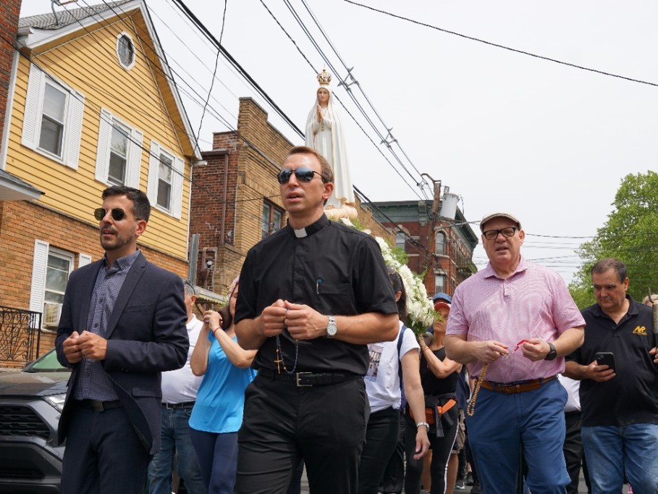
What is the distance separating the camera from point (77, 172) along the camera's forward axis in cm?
1683

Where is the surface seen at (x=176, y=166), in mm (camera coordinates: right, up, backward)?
(-4431, 2341, -21075)

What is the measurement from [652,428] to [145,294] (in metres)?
4.06

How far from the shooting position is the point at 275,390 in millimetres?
3426

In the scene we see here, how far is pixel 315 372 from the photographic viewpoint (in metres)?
3.40

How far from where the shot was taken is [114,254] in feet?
14.1

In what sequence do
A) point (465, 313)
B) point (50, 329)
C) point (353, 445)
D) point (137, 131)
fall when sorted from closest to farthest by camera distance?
1. point (353, 445)
2. point (465, 313)
3. point (50, 329)
4. point (137, 131)

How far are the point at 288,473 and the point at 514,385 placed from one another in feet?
6.34

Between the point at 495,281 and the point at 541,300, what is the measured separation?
355mm

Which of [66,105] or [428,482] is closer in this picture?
[428,482]

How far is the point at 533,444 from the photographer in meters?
4.58

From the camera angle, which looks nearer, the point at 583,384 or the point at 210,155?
the point at 583,384

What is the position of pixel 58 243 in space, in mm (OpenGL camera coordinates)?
(-5974, 88, -16035)

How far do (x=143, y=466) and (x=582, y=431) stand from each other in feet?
12.4

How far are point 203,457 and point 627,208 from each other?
160ft

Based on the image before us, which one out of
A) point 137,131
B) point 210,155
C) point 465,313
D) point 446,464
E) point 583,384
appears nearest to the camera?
point 465,313

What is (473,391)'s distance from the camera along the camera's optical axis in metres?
4.89

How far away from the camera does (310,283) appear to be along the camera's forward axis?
3530 mm

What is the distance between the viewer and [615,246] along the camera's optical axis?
163 ft

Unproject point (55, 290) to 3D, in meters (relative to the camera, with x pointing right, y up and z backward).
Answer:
(-6.12, -0.96, -16.22)

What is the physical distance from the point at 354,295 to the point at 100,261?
1.72m

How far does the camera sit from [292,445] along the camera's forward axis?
11.1 ft

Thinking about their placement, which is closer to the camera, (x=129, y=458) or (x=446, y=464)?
(x=129, y=458)
